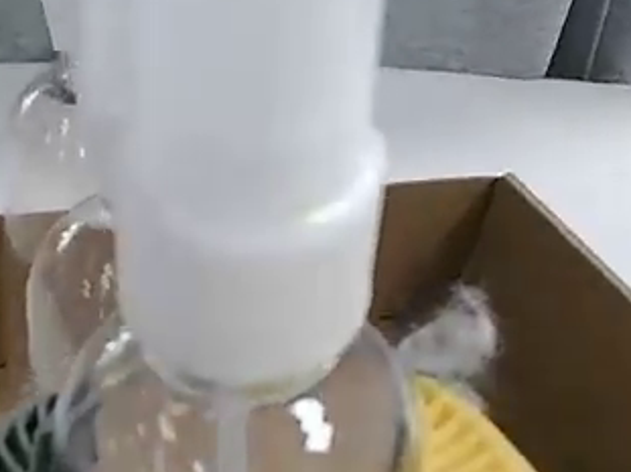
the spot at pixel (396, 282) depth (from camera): 29.2 cm
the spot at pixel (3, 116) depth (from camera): 40.5 cm
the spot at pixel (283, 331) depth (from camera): 8.6 cm
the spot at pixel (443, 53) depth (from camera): 46.6 cm
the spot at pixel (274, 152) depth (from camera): 7.6 cm
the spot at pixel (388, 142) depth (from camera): 42.8 cm
